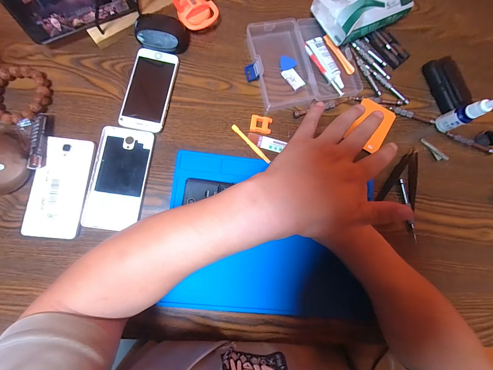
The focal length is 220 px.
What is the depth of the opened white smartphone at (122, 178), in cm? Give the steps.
Edges: (129, 129), (106, 230)
Actual span parallel to the image plane ≈ 15.5 cm
Span in the image = √((129 - 106)² + (230 - 129)²) = 104 px
Distance from the camera = focal length · actual span / span in the image = 220 · 15.5 / 104 = 32.8 cm
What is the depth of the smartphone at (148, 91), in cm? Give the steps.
Edges: (159, 51), (139, 130)
Actual span parallel to the image plane ≈ 13.0 cm
Span in the image = √((159 - 139)² + (130 - 51)²) = 81 px
Distance from the camera = focal length · actual span / span in the image = 220 · 13.0 / 81 = 35.3 cm
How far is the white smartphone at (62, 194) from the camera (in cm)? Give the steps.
Edges: (69, 138), (47, 237)
Actual span parallel to the image plane ≈ 14.7 cm
Span in the image = √((69 - 47)² + (237 - 138)²) = 101 px
Distance from the camera = focal length · actual span / span in the image = 220 · 14.7 / 101 = 32.0 cm
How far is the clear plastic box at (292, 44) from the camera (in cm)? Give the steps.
Edges: (260, 90), (358, 71)
Actual span parallel to the image plane ≈ 17.1 cm
Span in the image = √((358 - 260)² + (90 - 71)²) = 100 px
Distance from the camera = focal length · actual span / span in the image = 220 · 17.1 / 100 = 37.6 cm
